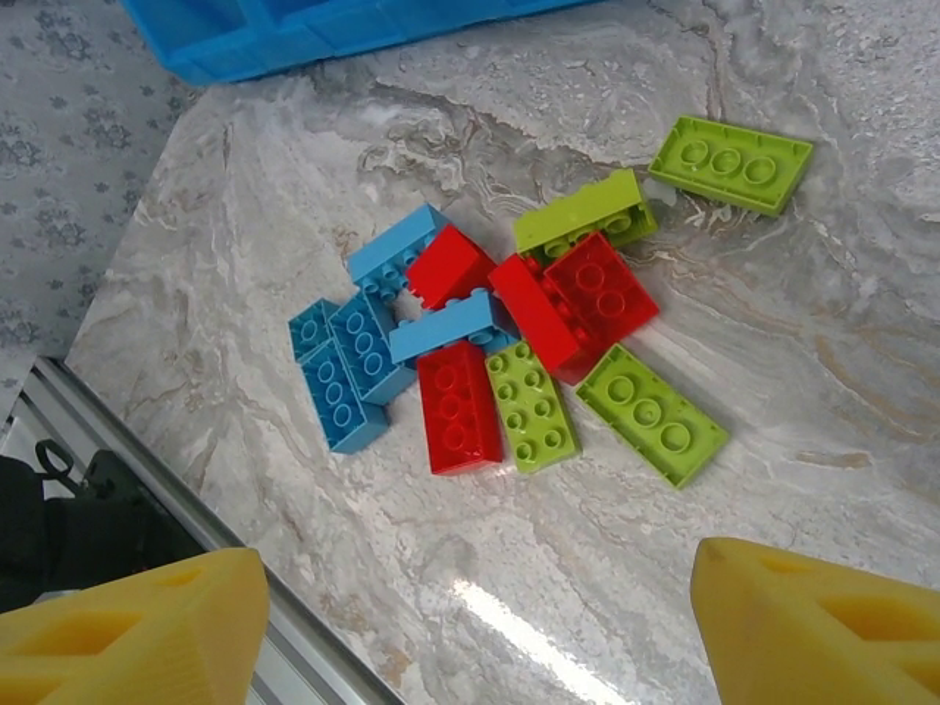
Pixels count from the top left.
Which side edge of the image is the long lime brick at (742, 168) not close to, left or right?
left
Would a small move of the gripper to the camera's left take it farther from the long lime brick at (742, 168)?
yes
